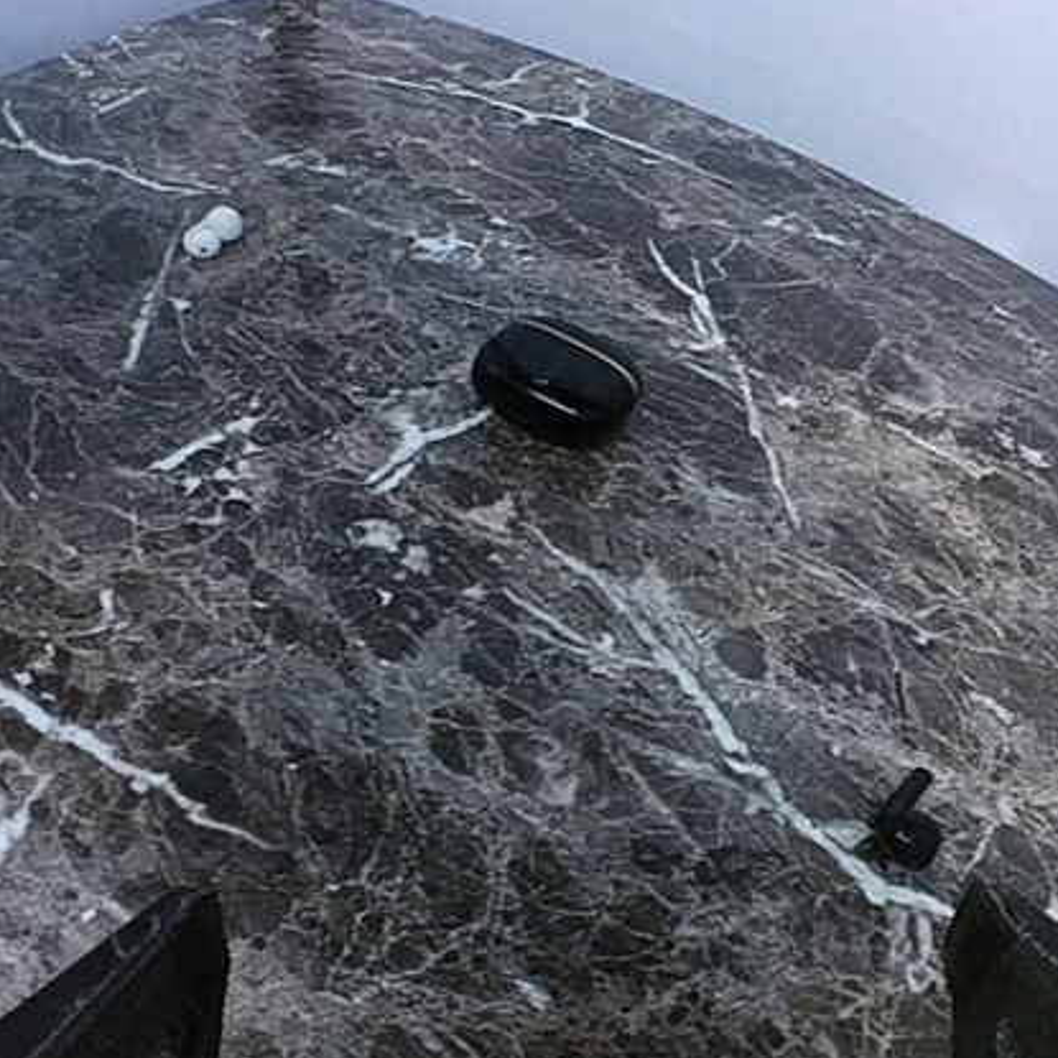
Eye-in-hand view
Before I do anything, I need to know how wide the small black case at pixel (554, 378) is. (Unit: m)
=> roughly 0.053 m
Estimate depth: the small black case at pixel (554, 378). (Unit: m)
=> 0.276 m.
